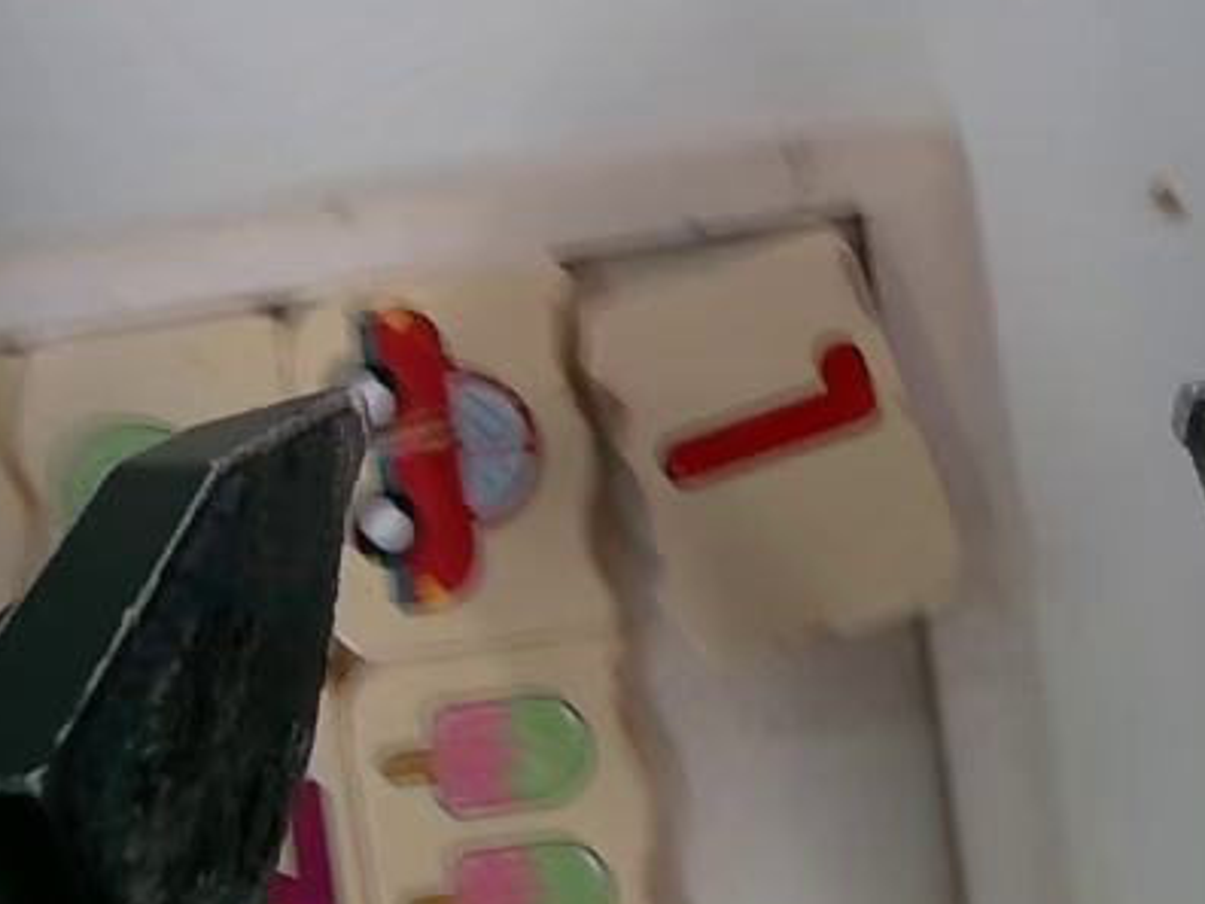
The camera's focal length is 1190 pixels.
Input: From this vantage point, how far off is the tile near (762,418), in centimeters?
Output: It's about 11.1cm away.
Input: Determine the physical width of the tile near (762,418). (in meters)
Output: roughly 0.026m
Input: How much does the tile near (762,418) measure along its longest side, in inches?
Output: About 1.5in.
